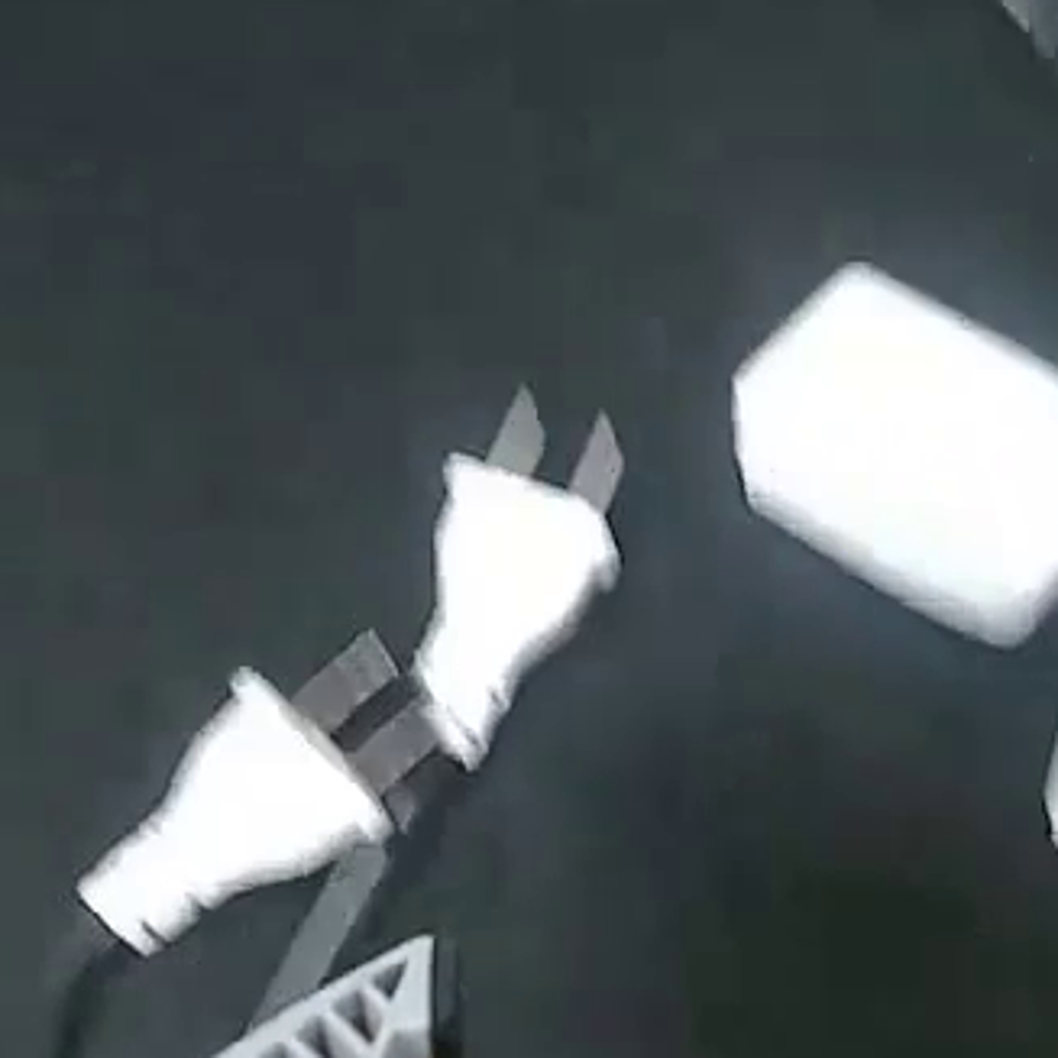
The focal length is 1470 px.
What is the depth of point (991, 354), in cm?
20.2
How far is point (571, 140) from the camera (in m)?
0.238
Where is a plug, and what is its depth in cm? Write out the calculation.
Pixel: (522, 551)
Endpoints: (439, 569), (593, 593)
Apparent span = √((593 − 439)² + (593 − 569)²) = 156 px
Actual span ≈ 2.3 cm
Depth = focal length × actual span ÷ apparent span = 1470 × 2.3 ÷ 156 = 21.7 cm
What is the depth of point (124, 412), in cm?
22.8
